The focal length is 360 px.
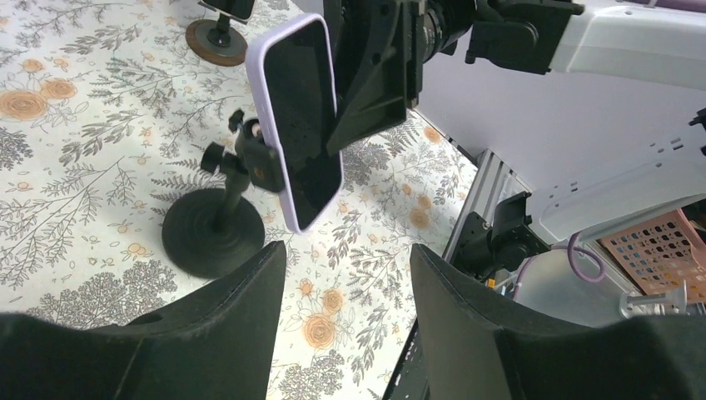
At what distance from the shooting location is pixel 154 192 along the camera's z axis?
0.408 m

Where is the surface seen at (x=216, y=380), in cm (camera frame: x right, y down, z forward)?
(-2.8, 3.6, 7.3)

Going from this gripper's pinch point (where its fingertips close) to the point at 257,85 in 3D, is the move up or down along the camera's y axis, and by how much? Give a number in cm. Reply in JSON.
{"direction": "up", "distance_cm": 8.5}

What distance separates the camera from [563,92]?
0.675 m

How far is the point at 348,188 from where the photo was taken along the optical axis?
552 mm

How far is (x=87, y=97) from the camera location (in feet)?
1.378

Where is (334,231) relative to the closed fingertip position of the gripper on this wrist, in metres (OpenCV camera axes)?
(-0.027, 0.020, 0.353)

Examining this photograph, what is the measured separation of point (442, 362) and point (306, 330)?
34.7 centimetres

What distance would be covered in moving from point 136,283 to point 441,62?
66.7 centimetres

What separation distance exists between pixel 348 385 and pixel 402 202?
295 mm

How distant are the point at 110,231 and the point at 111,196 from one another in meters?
0.041

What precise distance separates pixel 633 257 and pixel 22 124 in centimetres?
110.0

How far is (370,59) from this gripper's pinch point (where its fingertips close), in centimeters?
17.5

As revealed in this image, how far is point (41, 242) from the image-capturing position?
0.334 meters

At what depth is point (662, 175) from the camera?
0.363 m

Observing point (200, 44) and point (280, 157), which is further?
point (200, 44)

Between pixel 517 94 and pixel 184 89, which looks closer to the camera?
pixel 184 89

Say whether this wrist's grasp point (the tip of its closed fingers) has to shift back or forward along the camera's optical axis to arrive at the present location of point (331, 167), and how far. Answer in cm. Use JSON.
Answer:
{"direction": "forward", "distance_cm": 15.2}

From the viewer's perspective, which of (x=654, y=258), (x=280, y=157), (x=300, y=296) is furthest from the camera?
(x=654, y=258)

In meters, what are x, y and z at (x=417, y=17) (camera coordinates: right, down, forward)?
(0.047, -0.138, 0.265)

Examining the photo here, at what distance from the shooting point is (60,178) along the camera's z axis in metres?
0.367

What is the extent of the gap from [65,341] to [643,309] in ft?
3.405

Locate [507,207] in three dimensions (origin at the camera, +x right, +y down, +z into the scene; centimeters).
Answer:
(22.2, 0.6, 52.0)

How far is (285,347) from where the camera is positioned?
398 millimetres

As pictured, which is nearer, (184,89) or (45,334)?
(45,334)

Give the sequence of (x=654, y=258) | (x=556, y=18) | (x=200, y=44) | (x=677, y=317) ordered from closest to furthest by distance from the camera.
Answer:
(x=677, y=317) < (x=556, y=18) < (x=200, y=44) < (x=654, y=258)

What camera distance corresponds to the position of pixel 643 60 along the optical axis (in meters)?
0.294
